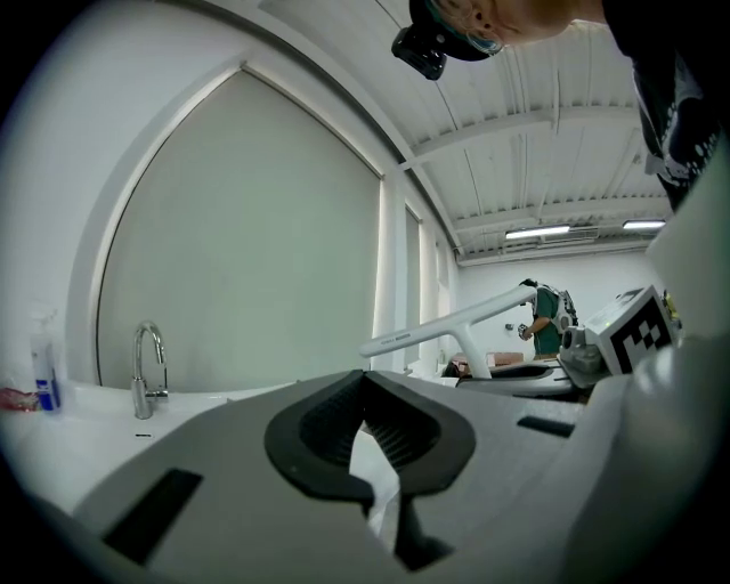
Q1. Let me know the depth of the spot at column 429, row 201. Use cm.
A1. 227.2cm.

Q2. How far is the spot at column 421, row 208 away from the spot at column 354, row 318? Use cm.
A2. 174.8cm.

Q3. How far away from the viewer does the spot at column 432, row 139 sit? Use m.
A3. 1.340m.

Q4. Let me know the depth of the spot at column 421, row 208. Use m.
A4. 2.077m.

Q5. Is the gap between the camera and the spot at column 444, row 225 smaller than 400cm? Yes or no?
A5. Yes.

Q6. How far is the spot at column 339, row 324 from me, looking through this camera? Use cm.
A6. 109.9cm.

